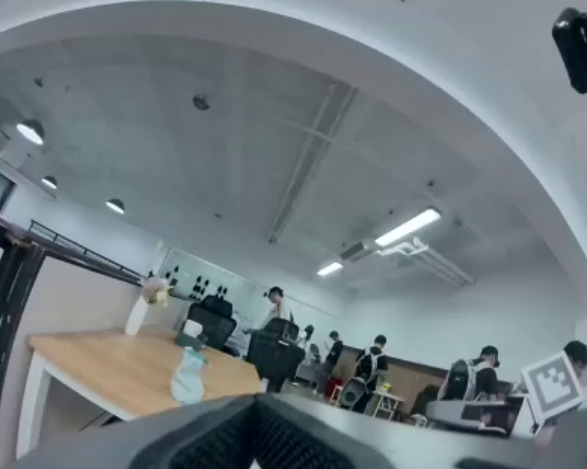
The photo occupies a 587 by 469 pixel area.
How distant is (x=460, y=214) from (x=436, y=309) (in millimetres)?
1727

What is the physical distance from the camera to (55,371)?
1.052 ft

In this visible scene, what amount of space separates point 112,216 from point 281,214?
419.0cm

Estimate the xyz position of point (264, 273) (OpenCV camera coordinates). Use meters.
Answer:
(-0.674, 0.929, 5.352)

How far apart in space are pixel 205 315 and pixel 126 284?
1376 mm

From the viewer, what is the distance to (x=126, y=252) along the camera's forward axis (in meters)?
4.51

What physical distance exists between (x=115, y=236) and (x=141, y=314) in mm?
5123

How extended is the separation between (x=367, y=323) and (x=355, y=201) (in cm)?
292.5

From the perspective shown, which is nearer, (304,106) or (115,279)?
(115,279)

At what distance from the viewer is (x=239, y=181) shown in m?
4.55

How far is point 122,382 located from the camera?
0.41 meters

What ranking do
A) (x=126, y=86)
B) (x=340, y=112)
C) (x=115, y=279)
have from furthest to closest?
(x=126, y=86) > (x=340, y=112) > (x=115, y=279)

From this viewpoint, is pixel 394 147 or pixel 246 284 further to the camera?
pixel 246 284

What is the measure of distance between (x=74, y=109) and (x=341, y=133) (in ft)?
15.48

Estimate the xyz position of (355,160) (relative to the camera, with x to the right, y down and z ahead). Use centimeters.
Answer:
(83.2, -99.6, 309.9)

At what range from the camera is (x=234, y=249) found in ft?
17.50

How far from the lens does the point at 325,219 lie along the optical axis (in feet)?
14.99

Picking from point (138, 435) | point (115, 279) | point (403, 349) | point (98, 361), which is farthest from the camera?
point (403, 349)

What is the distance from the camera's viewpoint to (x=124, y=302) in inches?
32.64

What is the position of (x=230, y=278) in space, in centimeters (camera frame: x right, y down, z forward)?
(-147.7, 100.7, 511.1)

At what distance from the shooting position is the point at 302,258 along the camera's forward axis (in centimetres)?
575.1

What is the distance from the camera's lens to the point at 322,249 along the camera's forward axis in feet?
19.23

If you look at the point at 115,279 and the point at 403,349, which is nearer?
the point at 115,279
